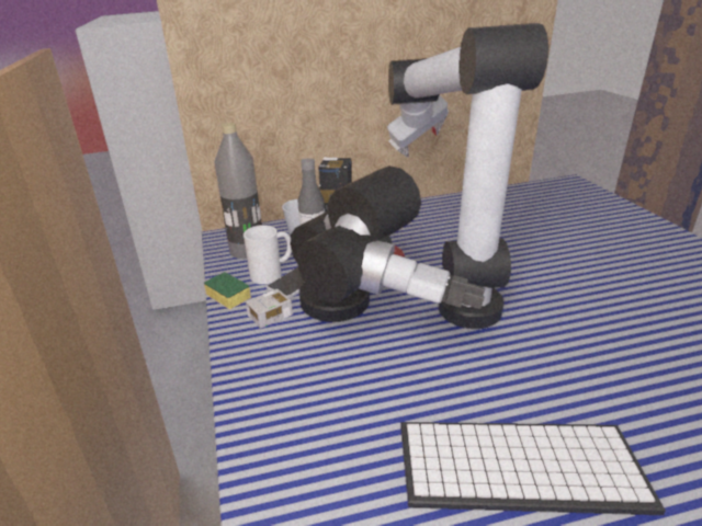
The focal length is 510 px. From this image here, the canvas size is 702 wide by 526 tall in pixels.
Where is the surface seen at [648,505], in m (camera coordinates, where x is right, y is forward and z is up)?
(0.353, 0.633, -0.290)

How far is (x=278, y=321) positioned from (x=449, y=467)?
43.6 centimetres

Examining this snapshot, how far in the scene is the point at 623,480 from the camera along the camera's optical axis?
659mm

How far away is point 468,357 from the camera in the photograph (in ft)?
2.899

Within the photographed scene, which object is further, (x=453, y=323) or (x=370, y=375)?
(x=453, y=323)

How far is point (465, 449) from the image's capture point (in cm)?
70.3

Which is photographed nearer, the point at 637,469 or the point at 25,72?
the point at 637,469

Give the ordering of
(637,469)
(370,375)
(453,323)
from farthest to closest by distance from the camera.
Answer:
(453,323), (370,375), (637,469)

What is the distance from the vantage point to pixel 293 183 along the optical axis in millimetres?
1591

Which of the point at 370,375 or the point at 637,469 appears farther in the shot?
the point at 370,375

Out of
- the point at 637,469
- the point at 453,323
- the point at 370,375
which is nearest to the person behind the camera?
the point at 637,469

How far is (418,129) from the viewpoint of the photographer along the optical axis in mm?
1236

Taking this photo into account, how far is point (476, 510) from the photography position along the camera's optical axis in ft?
2.099

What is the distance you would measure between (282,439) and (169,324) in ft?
6.409

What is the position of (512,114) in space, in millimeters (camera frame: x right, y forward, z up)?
(237, 769, 219)

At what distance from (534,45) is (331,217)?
382 mm

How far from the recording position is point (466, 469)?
67.3cm

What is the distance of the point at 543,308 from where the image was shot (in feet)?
3.287

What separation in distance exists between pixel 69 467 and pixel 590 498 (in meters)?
0.749

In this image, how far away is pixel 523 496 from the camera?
64.2cm

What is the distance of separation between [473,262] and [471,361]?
0.169 metres

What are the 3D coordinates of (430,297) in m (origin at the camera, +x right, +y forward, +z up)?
(0.116, 0.762, -0.051)

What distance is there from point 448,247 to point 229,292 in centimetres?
43.8
